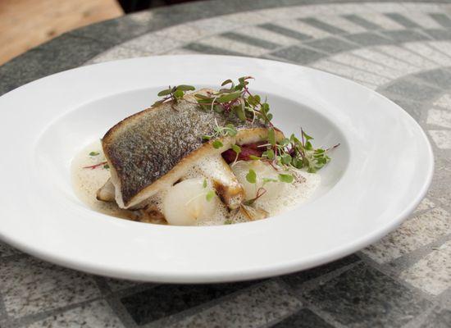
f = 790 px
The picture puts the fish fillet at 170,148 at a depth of 0.484 meters.
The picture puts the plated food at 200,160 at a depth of 0.486 meters.
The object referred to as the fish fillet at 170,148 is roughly 0.107 meters long.
